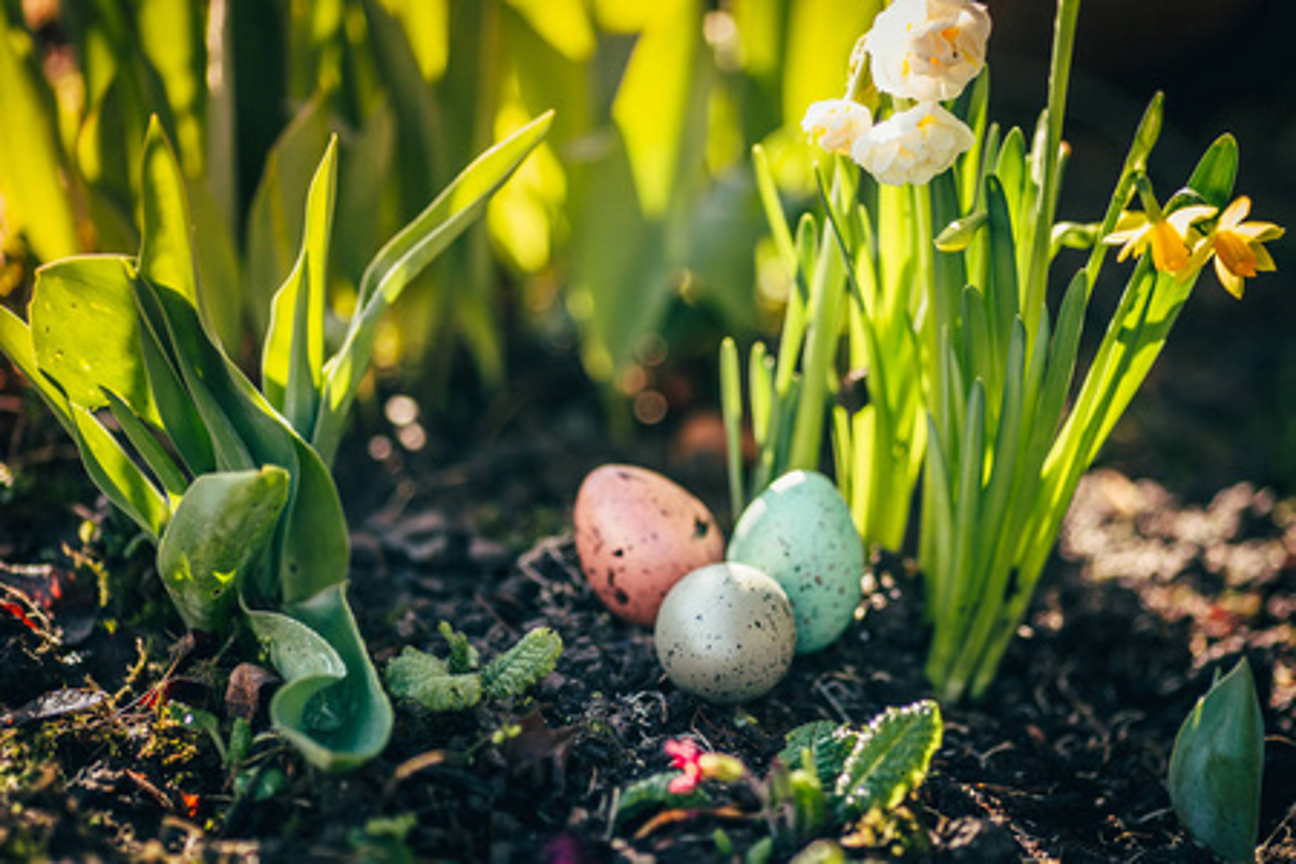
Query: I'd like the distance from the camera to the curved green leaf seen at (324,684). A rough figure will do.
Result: 417 mm
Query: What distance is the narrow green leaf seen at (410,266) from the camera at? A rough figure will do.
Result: 468 mm
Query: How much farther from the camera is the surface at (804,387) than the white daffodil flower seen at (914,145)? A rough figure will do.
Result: 99 mm
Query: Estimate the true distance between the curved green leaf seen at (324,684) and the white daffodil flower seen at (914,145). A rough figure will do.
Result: 207 mm
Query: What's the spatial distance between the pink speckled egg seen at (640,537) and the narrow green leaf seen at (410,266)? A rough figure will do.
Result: 110 mm
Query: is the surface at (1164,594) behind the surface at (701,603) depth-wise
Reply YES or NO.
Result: YES
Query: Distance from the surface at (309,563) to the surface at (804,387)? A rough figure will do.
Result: 166 mm
